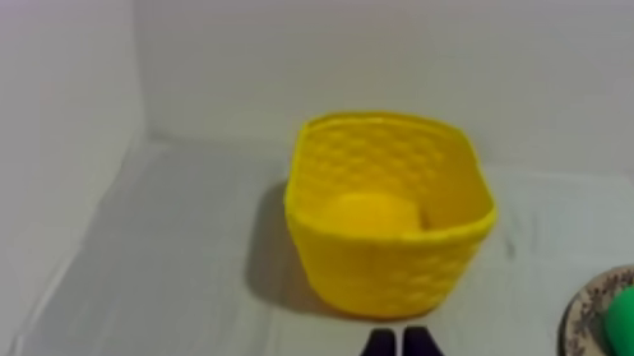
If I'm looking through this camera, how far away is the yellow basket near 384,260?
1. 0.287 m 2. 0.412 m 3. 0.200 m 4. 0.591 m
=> 2. 0.412 m
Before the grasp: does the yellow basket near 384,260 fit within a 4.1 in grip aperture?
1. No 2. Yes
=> 1. No
